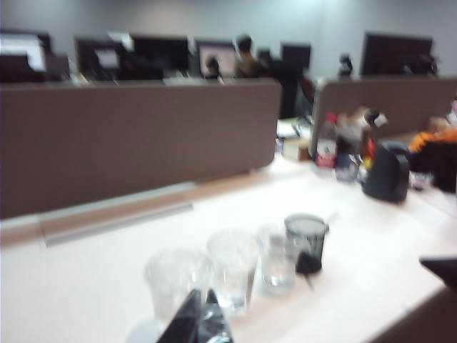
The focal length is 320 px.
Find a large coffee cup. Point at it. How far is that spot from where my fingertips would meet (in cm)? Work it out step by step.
Where the fingertips would meet: pixel (202, 302), depth ≈ 9.5 cm
Large coffee cup: pixel (176, 282), depth ≈ 41.8 cm
Forward = object depth − fingertip depth = 41.8 − 9.5 = 32.3 cm
Right of the fingertips ≈ -6.6 cm
Down from the fingertips ≈ 10.4 cm
Distance = √(forward² + right² + down²) = √(32.3² + (-6.6)² + 10.4²) = 34.6 cm
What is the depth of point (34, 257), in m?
0.69
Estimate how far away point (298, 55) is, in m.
4.46
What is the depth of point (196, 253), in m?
0.47
